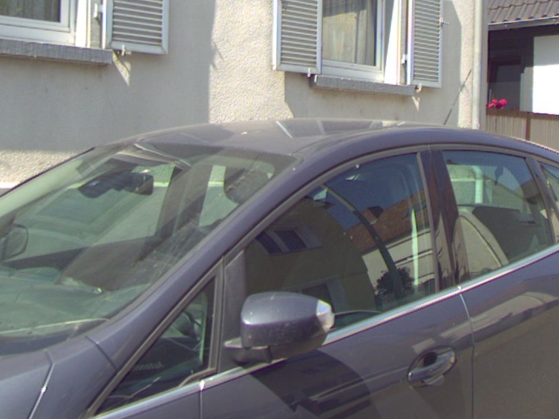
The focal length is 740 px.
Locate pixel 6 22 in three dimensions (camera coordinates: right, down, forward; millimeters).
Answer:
(-1746, -1144, 4493)

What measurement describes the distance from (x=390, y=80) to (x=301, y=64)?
115cm

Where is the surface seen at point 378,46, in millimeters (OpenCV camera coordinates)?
(925, -1481, 6986)

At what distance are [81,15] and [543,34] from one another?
9.04 m

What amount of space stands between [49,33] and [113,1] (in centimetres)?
48

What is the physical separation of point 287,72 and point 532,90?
7.22 m

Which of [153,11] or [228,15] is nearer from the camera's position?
[153,11]

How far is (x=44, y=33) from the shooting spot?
4.66 metres

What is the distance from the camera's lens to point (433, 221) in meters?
3.58

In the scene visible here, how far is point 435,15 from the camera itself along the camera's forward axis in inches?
279

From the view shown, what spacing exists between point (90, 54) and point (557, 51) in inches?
375

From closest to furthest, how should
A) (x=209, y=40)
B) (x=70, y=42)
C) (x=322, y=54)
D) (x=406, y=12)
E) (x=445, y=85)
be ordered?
1. (x=70, y=42)
2. (x=209, y=40)
3. (x=322, y=54)
4. (x=406, y=12)
5. (x=445, y=85)

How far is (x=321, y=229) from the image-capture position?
13.3ft

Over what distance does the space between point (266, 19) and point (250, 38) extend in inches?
8.6

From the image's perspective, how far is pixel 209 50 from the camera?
5409 millimetres

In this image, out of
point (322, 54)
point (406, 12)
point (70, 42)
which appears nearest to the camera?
point (70, 42)

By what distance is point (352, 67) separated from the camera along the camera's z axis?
6.68 metres

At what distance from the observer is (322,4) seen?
22.1 ft

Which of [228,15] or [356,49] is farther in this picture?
[356,49]

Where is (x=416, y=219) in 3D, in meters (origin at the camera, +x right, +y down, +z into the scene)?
(0.65, 0.04, 3.67)

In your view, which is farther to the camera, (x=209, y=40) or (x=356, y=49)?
(x=356, y=49)

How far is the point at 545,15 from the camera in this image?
11836 millimetres

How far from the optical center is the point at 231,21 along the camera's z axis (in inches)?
218
